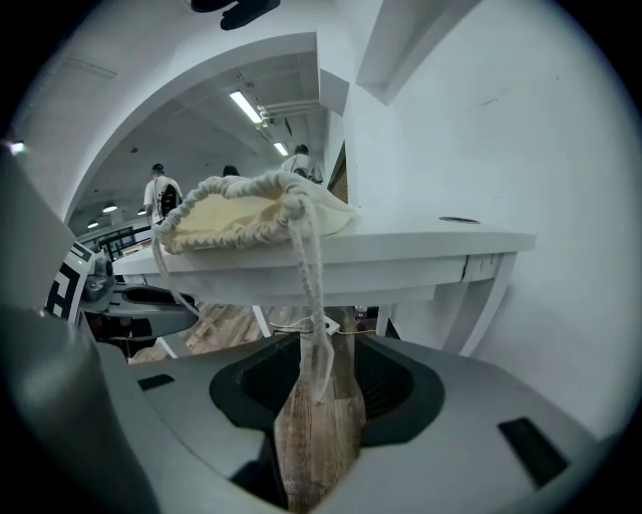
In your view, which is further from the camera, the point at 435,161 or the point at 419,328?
the point at 419,328

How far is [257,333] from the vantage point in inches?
41.18

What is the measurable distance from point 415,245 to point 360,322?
1024 millimetres

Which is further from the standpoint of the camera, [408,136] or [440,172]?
[408,136]

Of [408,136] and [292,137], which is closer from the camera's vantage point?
[408,136]

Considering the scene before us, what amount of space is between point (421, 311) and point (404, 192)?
0.544 meters

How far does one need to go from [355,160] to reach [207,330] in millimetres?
1688

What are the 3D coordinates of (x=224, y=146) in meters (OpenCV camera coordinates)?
(-3.587, -4.049, 4.189)

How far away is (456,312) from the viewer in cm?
34.1

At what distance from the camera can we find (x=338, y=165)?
2294mm

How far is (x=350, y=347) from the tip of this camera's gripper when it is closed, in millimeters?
905

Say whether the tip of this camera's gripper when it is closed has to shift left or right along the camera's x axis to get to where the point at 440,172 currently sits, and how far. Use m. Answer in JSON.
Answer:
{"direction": "right", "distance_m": 0.399}

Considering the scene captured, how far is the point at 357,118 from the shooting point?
0.628m

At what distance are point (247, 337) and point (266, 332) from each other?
0.195 meters

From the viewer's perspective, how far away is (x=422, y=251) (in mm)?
133

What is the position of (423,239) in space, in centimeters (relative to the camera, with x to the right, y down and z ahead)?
(9.6, -1.7, 12.8)

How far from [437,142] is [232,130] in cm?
555.6

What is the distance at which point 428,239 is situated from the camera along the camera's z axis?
0.127 metres

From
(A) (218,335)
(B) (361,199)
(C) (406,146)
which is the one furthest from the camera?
(A) (218,335)

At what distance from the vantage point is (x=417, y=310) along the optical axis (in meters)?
0.569

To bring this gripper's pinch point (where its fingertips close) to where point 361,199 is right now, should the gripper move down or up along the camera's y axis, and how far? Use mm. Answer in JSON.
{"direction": "up", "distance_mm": 365}

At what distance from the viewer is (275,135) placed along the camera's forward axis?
11.212ft

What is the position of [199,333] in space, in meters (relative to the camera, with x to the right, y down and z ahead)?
(-1.063, 0.657, 1.004)

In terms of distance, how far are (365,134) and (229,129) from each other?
5077mm

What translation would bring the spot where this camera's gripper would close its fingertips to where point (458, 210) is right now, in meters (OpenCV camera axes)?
(0.404, -0.190, 0.237)

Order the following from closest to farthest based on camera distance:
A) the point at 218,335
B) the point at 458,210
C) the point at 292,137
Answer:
the point at 458,210 < the point at 218,335 < the point at 292,137

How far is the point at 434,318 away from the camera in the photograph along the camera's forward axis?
1.471ft
